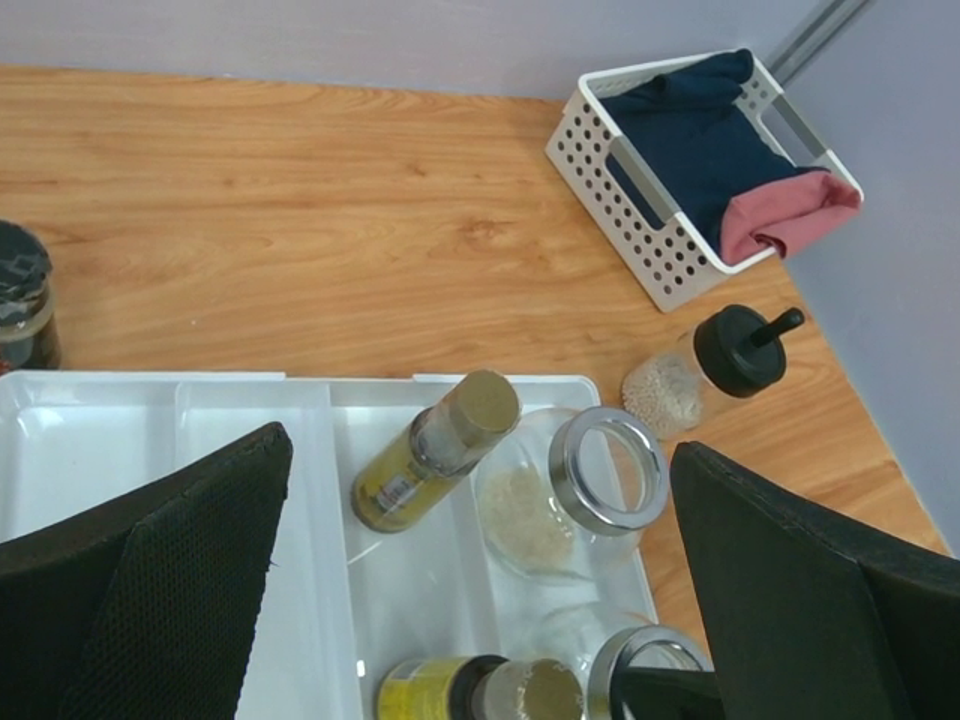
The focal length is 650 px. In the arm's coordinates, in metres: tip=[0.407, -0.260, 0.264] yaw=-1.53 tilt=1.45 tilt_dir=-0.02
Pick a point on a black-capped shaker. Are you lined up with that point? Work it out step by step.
Black-capped shaker: pixel (710, 368)
Spot straight below the gripper: (298, 628)
Gap right in the picture ≈ 0.228 m
Gap up in the picture ≈ 0.170 m
Picture right, in the arm's axes = (cos(yaw), sin(yaw)) = (cos(-1.53), sin(-1.53)) = (0.041, -0.999)
Picture up, in the arm's axes = (-sin(yaw), cos(yaw)) = (0.999, 0.041)
Move = gap right × picture right + gap up × picture up = 0.228 × (0.041, -0.999) + 0.170 × (0.999, 0.041) = (0.179, -0.221) m
Target = tip + move = (0.407, -0.260) + (0.179, -0.221) = (0.586, -0.481) m
Length of the move = √(0.179² + (-0.221)²) = 0.284 m
Lined up (within 0.02 m)? 0.284 ≥ 0.02, so no
